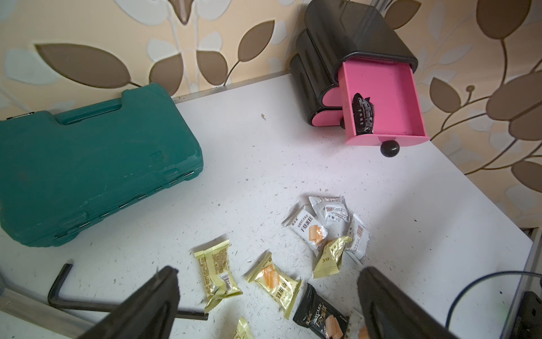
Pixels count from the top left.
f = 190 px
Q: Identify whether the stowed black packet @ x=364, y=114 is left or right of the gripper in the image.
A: Right, no doubt.
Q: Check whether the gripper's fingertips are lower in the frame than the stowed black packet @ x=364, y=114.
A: Yes.
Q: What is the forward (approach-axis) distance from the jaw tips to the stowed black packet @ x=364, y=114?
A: About 28.1 cm, forward only.
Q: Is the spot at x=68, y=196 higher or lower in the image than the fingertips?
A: In the image, the spot at x=68, y=196 appears higher than the fingertips.
